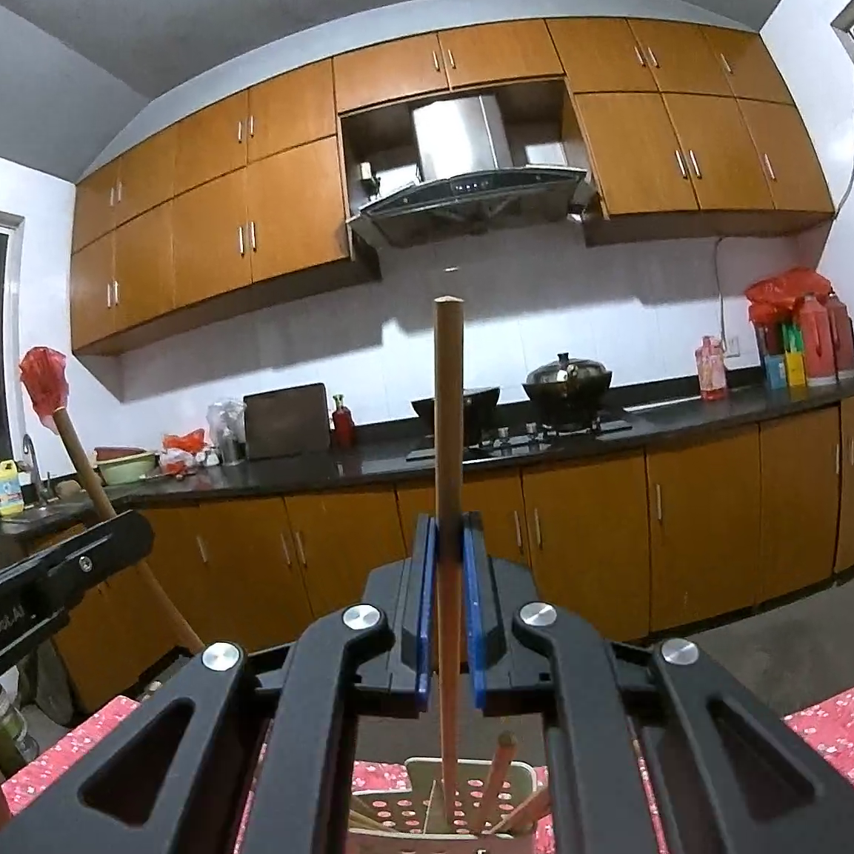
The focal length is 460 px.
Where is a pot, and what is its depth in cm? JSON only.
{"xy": [567, 389], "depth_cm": 147.8}
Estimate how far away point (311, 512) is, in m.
1.385
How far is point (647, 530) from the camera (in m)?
1.269
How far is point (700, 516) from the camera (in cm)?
124.5
